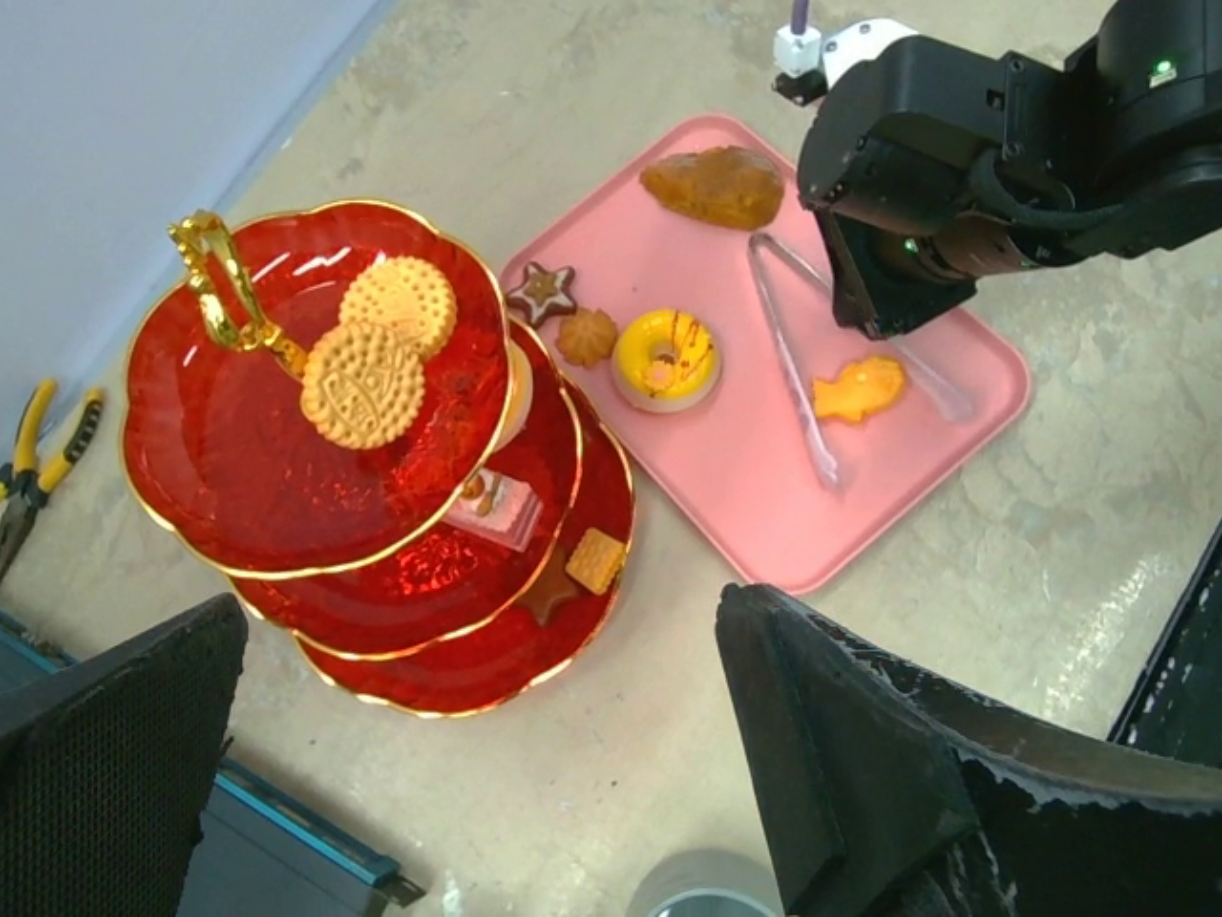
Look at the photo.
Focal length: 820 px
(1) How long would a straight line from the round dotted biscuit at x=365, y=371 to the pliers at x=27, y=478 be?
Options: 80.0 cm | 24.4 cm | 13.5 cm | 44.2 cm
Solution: 44.2 cm
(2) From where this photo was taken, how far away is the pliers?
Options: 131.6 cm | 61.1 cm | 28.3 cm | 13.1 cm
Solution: 61.1 cm
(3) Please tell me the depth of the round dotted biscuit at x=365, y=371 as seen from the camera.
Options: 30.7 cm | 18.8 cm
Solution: 30.7 cm
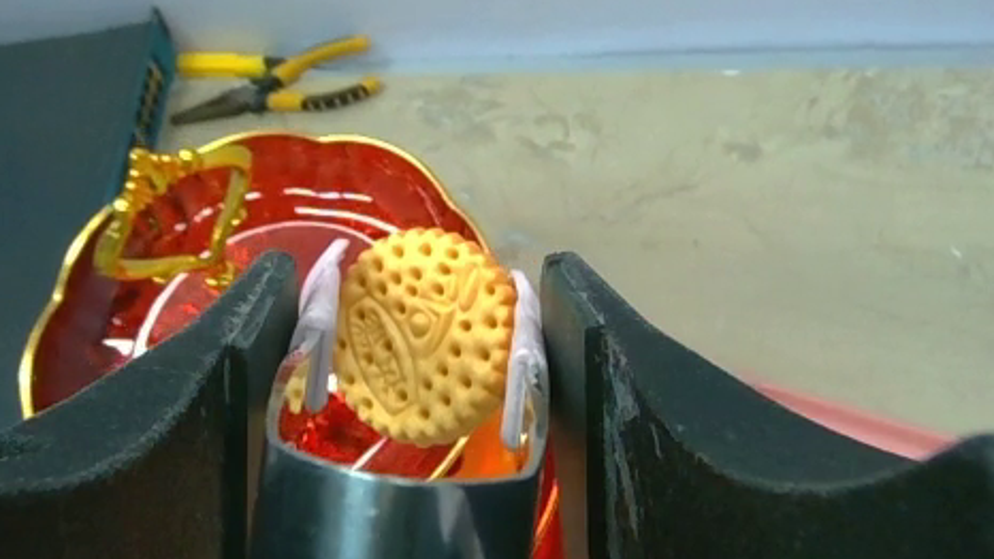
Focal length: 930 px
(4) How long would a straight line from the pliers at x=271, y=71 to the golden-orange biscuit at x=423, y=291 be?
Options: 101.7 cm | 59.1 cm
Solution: 59.1 cm
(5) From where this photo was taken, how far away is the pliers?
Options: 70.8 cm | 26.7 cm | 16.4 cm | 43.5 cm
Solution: 70.8 cm
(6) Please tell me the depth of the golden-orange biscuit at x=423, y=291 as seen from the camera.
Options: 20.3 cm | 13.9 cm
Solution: 13.9 cm
